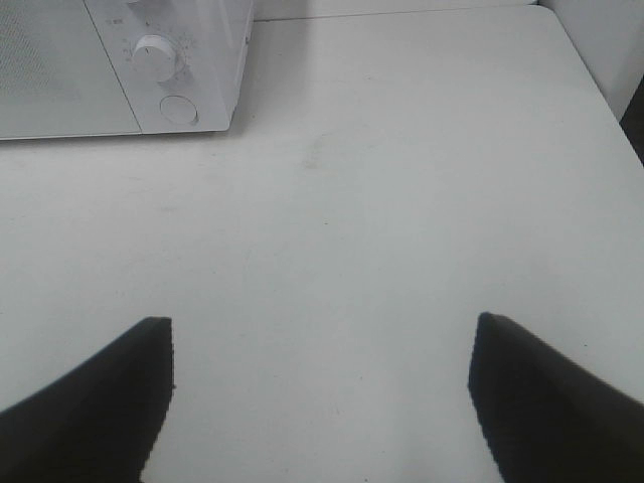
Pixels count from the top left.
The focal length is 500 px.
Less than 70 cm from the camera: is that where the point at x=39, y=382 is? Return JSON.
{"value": true}
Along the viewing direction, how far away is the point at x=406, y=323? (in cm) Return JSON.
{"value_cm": 38.4}
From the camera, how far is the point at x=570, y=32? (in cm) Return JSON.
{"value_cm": 61.8}
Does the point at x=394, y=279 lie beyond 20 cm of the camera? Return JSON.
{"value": true}
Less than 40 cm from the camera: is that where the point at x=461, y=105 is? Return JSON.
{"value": false}
